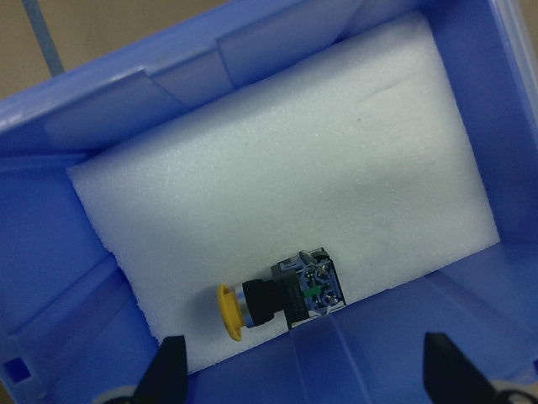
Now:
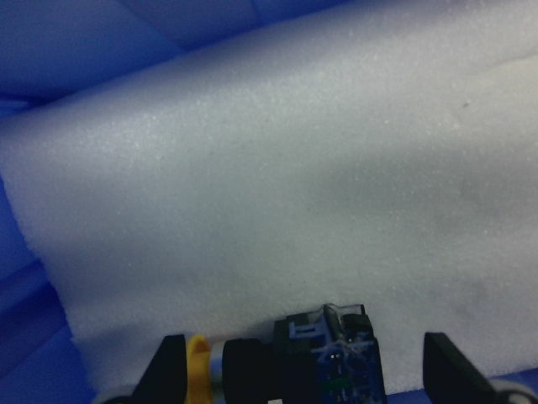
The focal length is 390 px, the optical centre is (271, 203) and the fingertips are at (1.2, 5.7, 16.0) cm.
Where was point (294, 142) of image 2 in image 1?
[265, 154]
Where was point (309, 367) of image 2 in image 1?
[296, 282]
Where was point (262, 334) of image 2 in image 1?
[264, 276]
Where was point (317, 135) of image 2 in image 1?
[277, 148]
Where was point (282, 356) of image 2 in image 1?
[279, 279]
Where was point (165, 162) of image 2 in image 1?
[188, 177]
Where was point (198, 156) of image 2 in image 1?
[208, 171]
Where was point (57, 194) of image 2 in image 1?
[120, 208]
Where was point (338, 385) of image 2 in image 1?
[314, 292]
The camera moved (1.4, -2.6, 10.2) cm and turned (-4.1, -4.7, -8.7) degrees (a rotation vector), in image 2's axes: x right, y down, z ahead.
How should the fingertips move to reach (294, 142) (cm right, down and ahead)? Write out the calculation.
Same point in image 1: (265, 154)
Lens distortion: small
Corrected for the turn = (265, 154) rotated by (4.1, 4.7, 8.7) degrees = (307, 127)
Disparity in y = 127 − 142 = -15 px
Pixels from centre = 127 − 203 = -76 px
Depth = (focal length × move down − pixels from centre × move ahead) / disparity = (390 × (-2.6) − (-76) × 10.2) / (-15) = (-1014 − (-775.2)) / (-15) = -238.8 / (-15) = 15.9 cm
Right of the camera = (x − centre x) × depth / focal length = (294 − 271) × 15.9 / 390 = 0.9 cm
Down from the camera = (y − centre y) × depth / focal length = (142 − 203) × 15.9 / 390 = -2.5 cm
From the fingertips = (right, down, depth) − fingertips = (0.9, -2.5, 15.9) − (1.2, 5.7, 16.0) = (-0.3, -8.2, -0.1) cm
Between the fingers? no
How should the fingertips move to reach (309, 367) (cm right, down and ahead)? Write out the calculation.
Same point in image 1: (296, 282)
Lens distortion: small
Corrected for the turn = (296, 282) rotated by (4.1, 4.7, 8.7) degrees = (318, 259)
Disparity in y = 259 − 367 = -108 px
Pixels from centre = 259 − 203 = 56 px
Depth = (focal length × move down − pixels from centre × move ahead) / disparity = (390 × (-2.6) − 56 × 10.2) / (-108) = (-1014 − 571.2) / (-108) = -1585.2 / (-108) = 14.7 cm
Right of the camera = (x − centre x) × depth / focal length = (309 − 271) × 14.7 / 390 = 1.4 cm
Down from the camera = (y − centre y) × depth / focal length = (367 − 203) × 14.7 / 390 = 6.2 cm
From the fingertips = (right, down, depth) − fingertips = (1.4, 6.2, 14.7) − (1.2, 5.7, 16.0) = (0.2, 0.5, -1.3) cm
Between the fingers? yes
